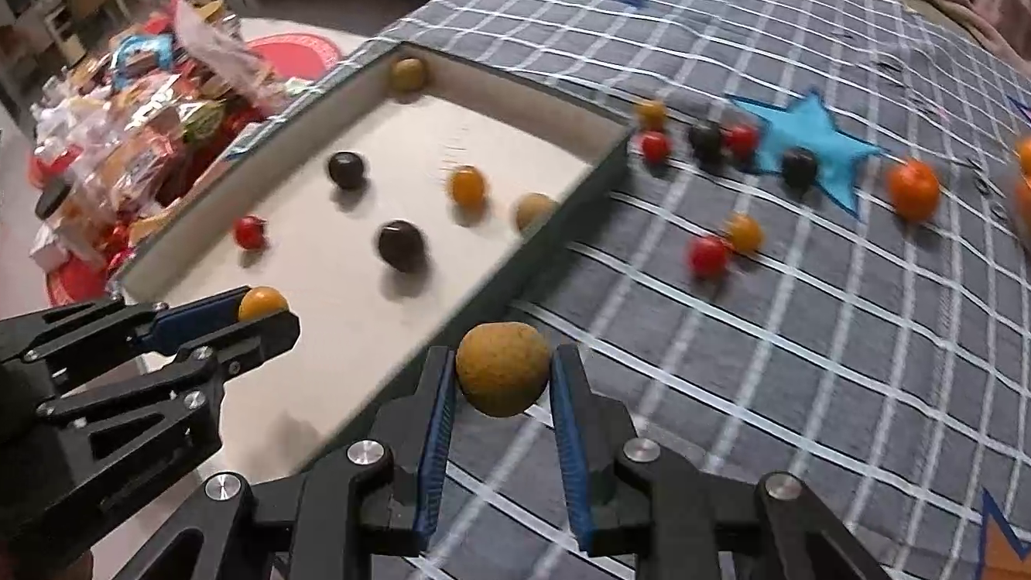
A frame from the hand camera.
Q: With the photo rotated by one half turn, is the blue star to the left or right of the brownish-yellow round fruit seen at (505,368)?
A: left
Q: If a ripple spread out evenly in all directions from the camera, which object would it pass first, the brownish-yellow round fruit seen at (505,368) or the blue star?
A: the brownish-yellow round fruit
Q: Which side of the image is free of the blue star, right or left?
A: left
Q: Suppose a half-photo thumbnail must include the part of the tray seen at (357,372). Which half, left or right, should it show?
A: left
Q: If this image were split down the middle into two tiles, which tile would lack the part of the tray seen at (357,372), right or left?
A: right
